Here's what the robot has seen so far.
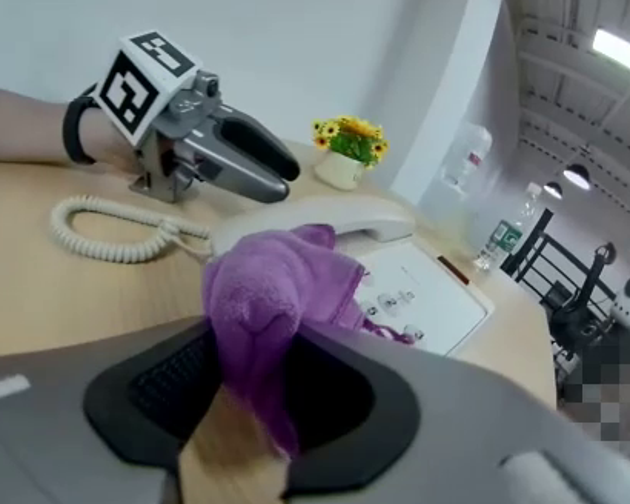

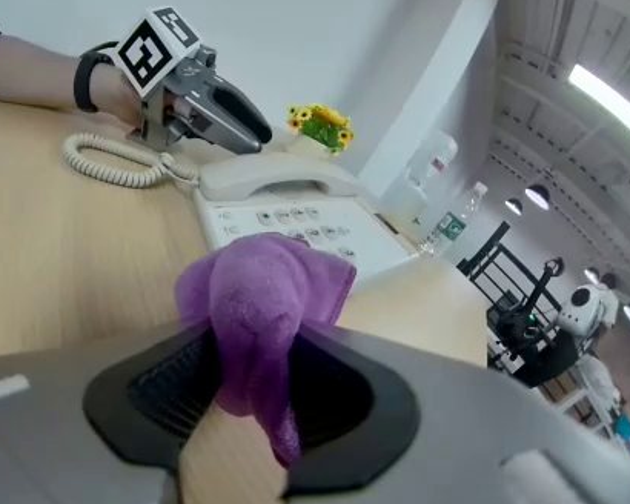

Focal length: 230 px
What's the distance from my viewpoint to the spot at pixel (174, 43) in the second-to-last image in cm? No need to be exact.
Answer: 13 cm
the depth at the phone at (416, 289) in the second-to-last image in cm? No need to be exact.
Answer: 19 cm
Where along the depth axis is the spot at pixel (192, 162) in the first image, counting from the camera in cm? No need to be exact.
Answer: 17 cm
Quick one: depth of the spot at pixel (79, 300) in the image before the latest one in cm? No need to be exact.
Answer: 10 cm
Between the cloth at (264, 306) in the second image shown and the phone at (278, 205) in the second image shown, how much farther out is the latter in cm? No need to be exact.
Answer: 13 cm
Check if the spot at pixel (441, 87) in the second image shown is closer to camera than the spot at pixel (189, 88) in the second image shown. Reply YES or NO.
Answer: NO
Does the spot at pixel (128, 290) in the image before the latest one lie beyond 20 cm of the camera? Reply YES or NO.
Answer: NO
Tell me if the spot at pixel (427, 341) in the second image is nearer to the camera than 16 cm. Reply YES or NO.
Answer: NO
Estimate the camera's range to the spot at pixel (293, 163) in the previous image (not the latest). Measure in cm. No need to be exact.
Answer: 22 cm
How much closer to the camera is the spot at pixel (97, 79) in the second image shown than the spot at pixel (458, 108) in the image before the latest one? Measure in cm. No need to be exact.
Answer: 102 cm
